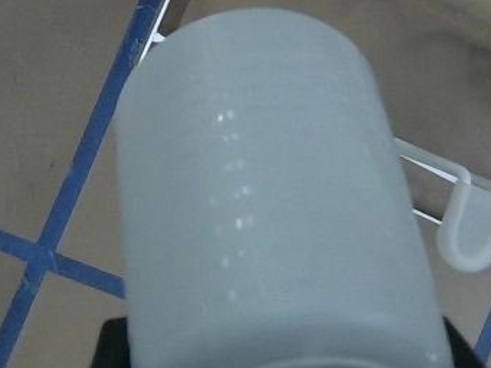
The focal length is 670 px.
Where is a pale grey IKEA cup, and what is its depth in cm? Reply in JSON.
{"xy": [285, 316], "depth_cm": 10.9}
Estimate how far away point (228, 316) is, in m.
0.112
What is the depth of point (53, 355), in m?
0.341
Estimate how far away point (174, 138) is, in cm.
13.8
